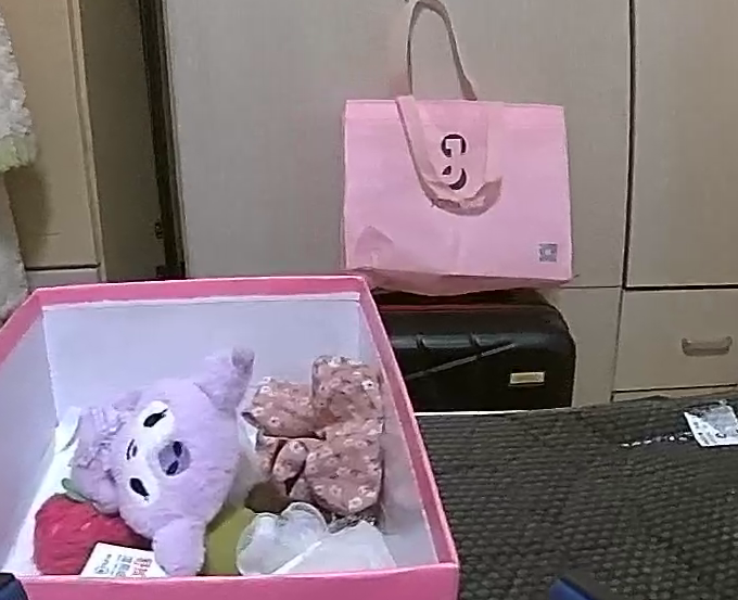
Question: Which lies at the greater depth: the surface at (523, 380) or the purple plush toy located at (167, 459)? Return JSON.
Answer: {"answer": "surface at (523, 380)"}

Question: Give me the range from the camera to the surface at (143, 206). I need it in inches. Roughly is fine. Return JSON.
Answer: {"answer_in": 56}

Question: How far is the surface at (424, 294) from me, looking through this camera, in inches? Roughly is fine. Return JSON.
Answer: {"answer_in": 44}

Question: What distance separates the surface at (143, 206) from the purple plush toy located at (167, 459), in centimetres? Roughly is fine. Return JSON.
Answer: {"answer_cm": 116}

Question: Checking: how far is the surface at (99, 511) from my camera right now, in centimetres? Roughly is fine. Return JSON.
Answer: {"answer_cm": 37}

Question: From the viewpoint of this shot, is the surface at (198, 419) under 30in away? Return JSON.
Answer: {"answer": true}

